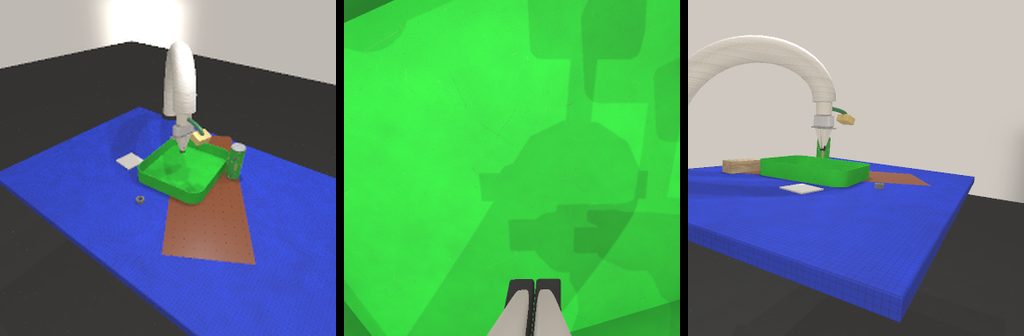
**Question:** What is the depth value of the spot at pixel x=589, y=37?
**Answer:** Measured from the camera, the spot at pixel x=589, y=37 is 16.5 centimetres away.

**Question:** How far does the spot at pixel x=571, y=33 lie from the point of view of this shot?
**Answer:** The camera sees the spot at pixel x=571, y=33 at a depth of 16.6 centimetres.

**Question:** is the camera less than 40 centimetres away from the tray located at x=536, y=165
**Answer:** yes

